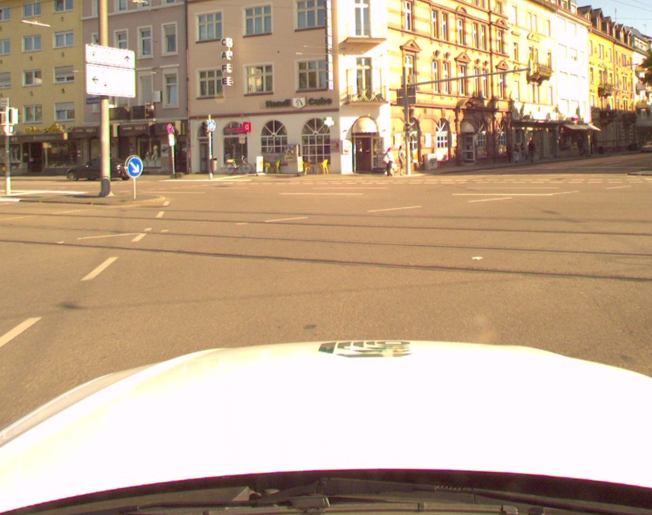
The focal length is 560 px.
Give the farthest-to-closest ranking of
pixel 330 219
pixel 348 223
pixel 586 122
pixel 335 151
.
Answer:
pixel 586 122 > pixel 335 151 > pixel 330 219 > pixel 348 223

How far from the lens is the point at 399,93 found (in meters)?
32.0

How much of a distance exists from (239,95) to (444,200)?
24965 millimetres

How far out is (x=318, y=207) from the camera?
529 inches

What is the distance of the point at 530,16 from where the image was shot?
48.1 metres

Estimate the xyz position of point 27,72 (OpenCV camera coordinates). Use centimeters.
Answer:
(-2374, -1449, 4375)

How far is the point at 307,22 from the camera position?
3264 centimetres

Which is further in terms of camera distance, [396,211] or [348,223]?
[396,211]

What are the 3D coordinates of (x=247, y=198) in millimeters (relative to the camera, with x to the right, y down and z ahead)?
(-2334, -1796, 16990)

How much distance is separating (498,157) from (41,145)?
36.3m

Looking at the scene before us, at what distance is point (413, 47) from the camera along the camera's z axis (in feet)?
112

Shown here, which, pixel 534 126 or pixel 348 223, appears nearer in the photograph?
pixel 348 223

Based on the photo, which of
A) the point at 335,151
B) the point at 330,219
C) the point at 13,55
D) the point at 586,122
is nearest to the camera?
the point at 330,219

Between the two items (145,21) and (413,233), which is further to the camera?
(145,21)

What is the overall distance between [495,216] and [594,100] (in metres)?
62.1

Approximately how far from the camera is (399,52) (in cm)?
3335

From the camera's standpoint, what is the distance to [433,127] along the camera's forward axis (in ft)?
122

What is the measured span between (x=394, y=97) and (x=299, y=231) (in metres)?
25.9

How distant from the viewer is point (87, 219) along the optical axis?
12.8 metres

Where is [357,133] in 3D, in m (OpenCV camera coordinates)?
(1.98, -7.46, 33.63)

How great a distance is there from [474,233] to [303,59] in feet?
89.2

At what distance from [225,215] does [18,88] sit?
40876mm

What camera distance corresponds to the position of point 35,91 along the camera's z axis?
143ft
